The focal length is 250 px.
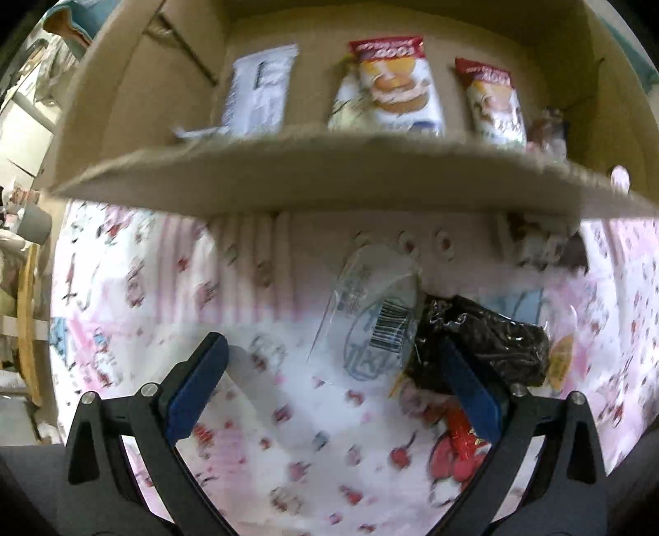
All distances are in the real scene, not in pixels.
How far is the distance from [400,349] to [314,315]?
1.67 inches

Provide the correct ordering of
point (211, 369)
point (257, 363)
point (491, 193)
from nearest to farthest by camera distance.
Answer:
point (491, 193)
point (211, 369)
point (257, 363)

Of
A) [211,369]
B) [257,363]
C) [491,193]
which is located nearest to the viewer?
[491,193]

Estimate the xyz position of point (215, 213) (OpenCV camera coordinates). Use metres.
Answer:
(-0.057, -0.025, 0.114)

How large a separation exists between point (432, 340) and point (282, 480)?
10.3 centimetres

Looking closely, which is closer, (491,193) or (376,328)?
(491,193)

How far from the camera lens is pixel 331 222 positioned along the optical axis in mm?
125

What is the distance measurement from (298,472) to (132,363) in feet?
0.356

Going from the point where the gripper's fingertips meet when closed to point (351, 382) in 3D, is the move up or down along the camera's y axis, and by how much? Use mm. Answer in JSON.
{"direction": "down", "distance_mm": 19}

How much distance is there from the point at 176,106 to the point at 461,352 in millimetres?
174

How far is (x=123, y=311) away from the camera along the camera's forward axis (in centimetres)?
11.1

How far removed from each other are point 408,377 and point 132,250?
17.1cm

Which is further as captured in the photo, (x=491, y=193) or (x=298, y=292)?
(x=298, y=292)

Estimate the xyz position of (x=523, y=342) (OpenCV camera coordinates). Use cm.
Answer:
(10.1, 4.1, 10.0)

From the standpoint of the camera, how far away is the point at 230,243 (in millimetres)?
124

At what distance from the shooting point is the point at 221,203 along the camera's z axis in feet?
0.293

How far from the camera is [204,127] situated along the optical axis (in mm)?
121

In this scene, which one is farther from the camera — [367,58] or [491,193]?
[367,58]

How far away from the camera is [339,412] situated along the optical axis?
4.02 inches

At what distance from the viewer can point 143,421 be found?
4.6cm

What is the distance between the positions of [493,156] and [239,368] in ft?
0.401

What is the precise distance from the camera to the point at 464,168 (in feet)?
0.142

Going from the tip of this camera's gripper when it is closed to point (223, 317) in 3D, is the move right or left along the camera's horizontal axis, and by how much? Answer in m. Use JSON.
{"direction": "left", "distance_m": 0.052}

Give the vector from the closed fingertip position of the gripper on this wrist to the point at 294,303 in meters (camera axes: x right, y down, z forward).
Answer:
(-0.017, -0.017, -0.015)

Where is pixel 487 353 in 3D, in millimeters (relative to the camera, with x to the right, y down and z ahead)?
(77, 44, 101)

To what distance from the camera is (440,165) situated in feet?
0.143

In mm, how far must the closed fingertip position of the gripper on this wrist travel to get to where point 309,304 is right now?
24
